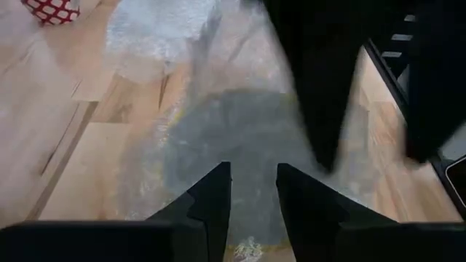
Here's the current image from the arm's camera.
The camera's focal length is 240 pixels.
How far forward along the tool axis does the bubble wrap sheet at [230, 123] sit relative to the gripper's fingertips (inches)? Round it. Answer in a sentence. In the pointing direction, the distance still to close between the jaws and the bubble wrap sheet at [230, 123] is 5 in.
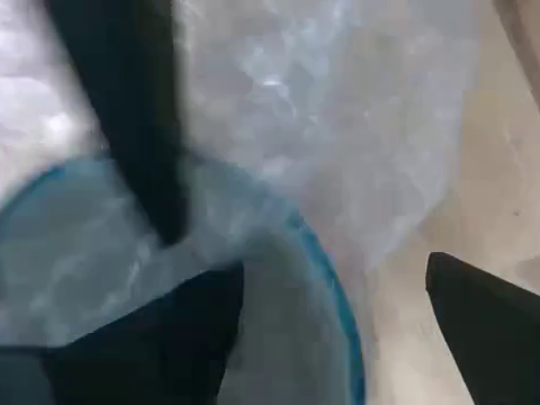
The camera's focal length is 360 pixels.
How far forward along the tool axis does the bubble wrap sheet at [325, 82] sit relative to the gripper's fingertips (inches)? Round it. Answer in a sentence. In the pointing direction, the distance still to close between the jaws and the bubble wrap sheet at [325, 82] is 3 in.
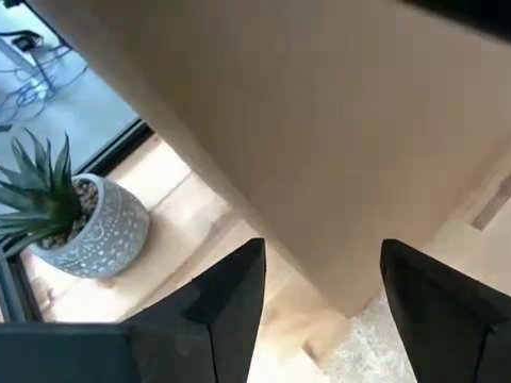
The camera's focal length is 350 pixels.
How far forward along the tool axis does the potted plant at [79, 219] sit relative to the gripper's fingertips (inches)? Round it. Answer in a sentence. In the pointing direction, the distance still to close between the jaws and the potted plant at [79, 219] is 7 in.
